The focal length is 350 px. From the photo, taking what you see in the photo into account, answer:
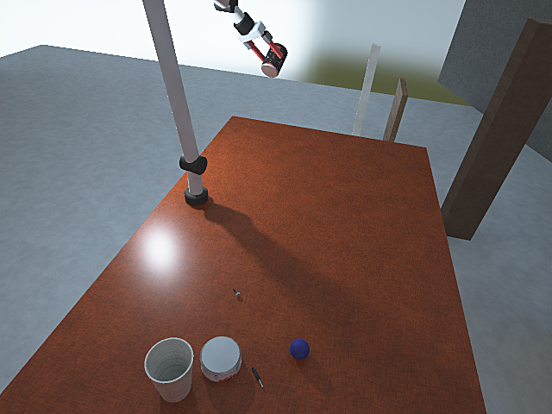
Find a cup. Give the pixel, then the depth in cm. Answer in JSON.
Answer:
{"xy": [170, 367], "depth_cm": 70.0}

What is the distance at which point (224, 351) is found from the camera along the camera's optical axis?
72.2cm

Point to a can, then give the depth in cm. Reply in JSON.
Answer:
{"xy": [221, 359], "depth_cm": 70.9}

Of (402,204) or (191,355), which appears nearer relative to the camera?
(191,355)

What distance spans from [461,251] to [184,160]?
2053 mm

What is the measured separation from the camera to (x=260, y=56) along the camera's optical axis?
4.481 ft

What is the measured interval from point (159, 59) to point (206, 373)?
0.700 m

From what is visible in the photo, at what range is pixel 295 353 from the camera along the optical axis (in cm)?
73.3

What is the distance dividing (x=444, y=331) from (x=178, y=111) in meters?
0.861

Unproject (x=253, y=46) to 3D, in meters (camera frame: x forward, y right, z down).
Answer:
(1.337, -0.087, -0.615)

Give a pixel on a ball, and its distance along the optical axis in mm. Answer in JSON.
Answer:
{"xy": [299, 348], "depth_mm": 732}

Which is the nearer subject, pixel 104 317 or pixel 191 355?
pixel 191 355

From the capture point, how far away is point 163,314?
2.692 ft

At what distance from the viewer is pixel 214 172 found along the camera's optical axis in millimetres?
1309

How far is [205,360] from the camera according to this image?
2.313 feet

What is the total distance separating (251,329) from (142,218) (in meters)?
1.830

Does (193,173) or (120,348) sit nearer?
(120,348)

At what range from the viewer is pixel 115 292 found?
859mm

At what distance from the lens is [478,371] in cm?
170.0

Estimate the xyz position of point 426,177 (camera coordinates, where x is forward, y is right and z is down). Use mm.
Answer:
(1380, 594, -117)
